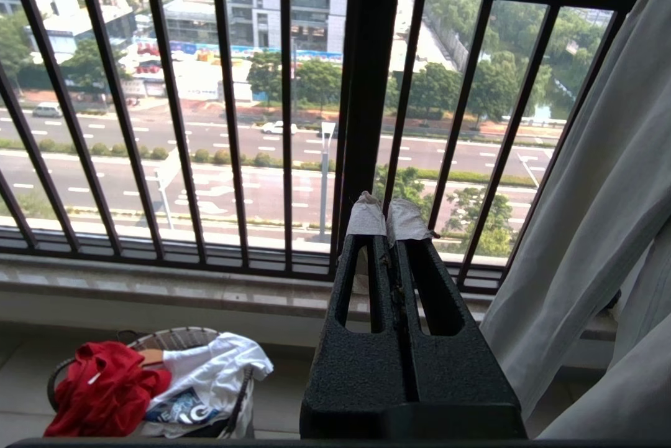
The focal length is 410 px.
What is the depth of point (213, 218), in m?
1.140
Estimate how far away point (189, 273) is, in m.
1.213
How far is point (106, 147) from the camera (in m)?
1.000
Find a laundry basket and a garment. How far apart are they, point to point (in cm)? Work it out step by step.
Laundry basket: at (165, 339), depth ≈ 98.7 cm
Garment: at (107, 388), depth ≈ 77.1 cm
Difference across the image ≈ 3.8 cm
Depth difference = 98.7 − 77.1 = 21.6 cm
Distance = √(difference across the image² + depth difference²) = √(3.8² + 21.6²) = 21.9 cm
